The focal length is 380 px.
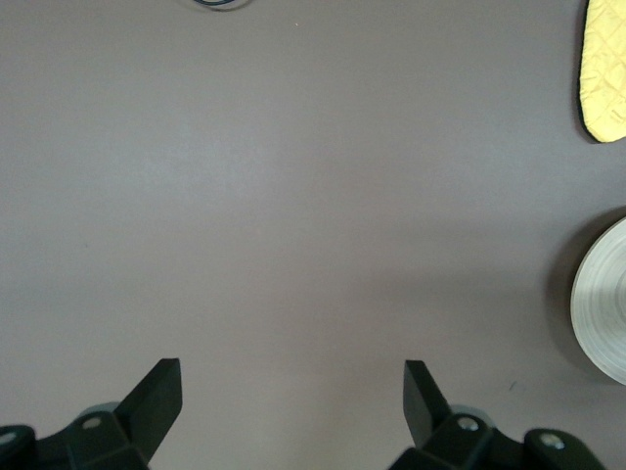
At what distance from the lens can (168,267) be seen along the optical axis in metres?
0.626

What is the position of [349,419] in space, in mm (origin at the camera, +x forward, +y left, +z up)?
(651, -58, -311)

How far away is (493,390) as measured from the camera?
639mm

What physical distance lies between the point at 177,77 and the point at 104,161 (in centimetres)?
17.9

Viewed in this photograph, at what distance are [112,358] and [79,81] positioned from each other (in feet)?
1.504

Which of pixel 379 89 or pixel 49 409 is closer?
pixel 379 89

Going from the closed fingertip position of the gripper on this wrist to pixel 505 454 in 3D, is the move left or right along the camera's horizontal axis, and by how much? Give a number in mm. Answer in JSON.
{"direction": "right", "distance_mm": 60}

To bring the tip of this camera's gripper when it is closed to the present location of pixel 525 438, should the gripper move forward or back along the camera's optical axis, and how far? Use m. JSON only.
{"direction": "back", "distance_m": 0.064}

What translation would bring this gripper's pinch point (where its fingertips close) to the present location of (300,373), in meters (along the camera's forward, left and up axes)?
(0.479, 0.016, -0.166)

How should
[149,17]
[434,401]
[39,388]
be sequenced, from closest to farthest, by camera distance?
1. [434,401]
2. [149,17]
3. [39,388]

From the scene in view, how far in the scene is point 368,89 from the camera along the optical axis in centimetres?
58.5

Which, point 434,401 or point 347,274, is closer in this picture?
point 434,401

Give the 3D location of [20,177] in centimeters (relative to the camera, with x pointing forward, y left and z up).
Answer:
(61.4, 48.4, 10.0)

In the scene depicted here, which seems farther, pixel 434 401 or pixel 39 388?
pixel 39 388

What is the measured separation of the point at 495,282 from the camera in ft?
2.024

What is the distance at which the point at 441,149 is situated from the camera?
23.36 inches

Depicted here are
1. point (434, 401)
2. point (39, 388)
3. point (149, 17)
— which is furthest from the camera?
point (39, 388)

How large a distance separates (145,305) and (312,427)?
0.355 metres

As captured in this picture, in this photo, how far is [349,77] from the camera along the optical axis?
583 mm

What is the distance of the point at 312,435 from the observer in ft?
2.154

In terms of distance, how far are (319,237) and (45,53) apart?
1.698 ft

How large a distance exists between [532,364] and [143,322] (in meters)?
0.661

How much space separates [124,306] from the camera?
0.636 metres

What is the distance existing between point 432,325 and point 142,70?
0.621 m

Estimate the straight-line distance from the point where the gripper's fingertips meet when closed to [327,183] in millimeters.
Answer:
465

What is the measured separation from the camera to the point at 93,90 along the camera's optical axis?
595 mm

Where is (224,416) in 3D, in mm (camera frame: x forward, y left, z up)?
(656, 160, -309)
